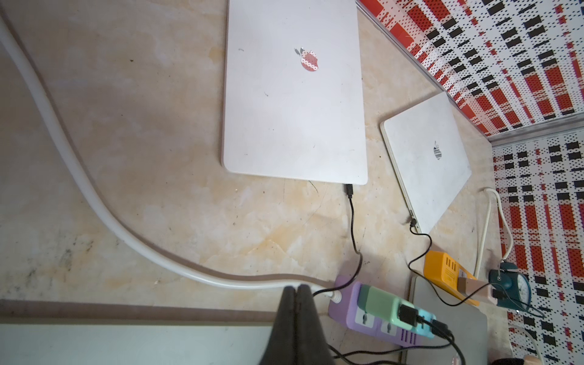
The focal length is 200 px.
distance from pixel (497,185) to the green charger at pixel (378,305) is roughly 80.7 centimeters
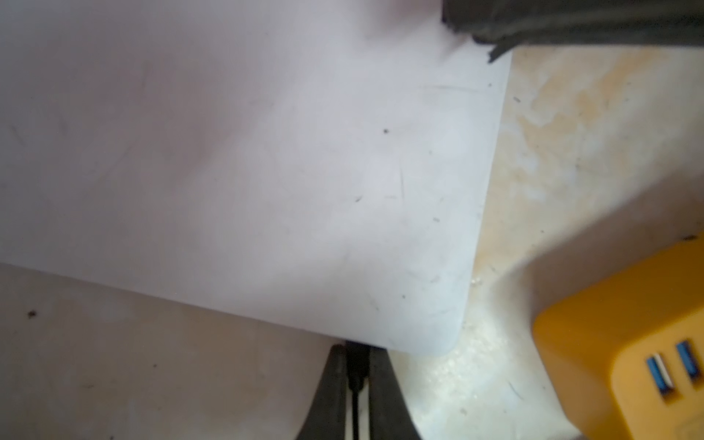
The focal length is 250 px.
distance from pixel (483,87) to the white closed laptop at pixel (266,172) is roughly 8.0 centimeters
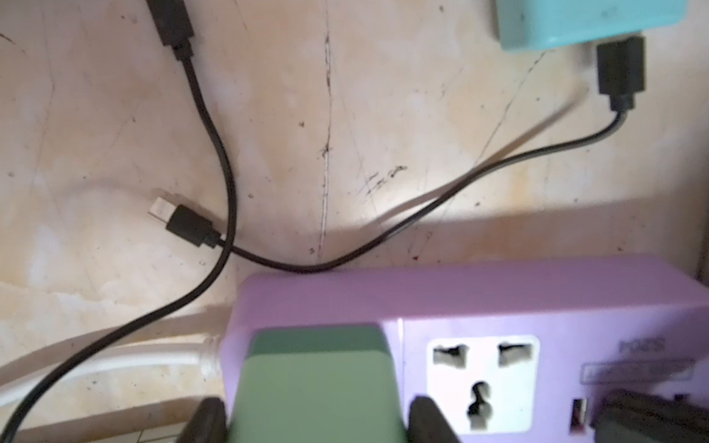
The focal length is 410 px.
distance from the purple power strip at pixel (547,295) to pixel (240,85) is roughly 11.6 centimeters
